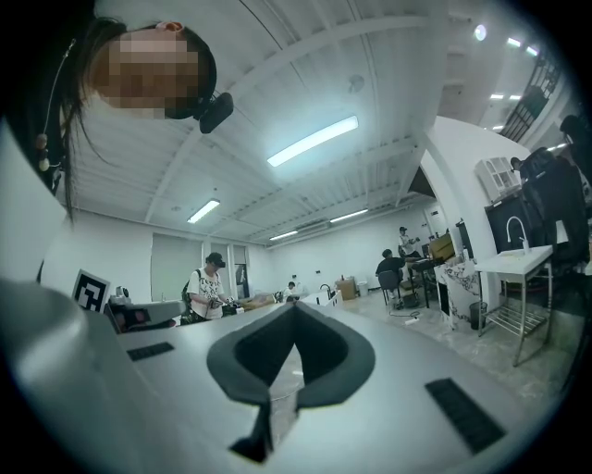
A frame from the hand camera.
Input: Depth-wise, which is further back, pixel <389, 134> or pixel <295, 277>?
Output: That's pixel <295, 277>.
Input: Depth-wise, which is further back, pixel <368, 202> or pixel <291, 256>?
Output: That's pixel <291, 256>.
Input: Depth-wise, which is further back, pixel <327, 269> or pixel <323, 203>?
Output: That's pixel <327, 269>.
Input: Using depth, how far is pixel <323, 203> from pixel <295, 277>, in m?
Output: Roughly 3.03 m.
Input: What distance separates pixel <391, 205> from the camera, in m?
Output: 4.01 m.
